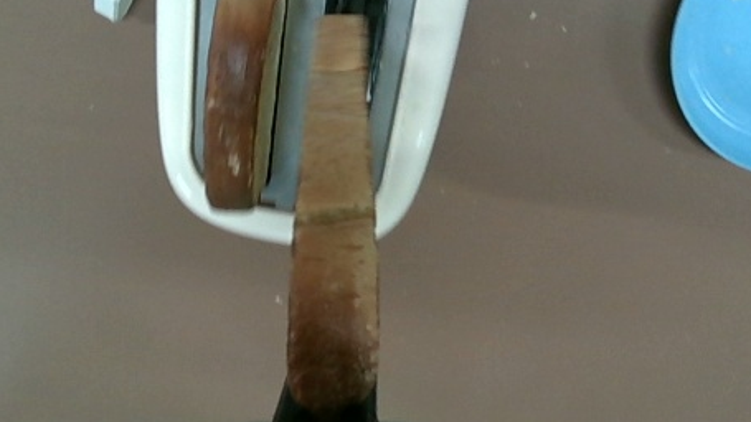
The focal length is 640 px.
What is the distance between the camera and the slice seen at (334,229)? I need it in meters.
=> Its depth is about 0.132 m.
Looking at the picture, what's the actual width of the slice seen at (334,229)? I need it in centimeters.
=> Around 1.7 cm, I'd say.
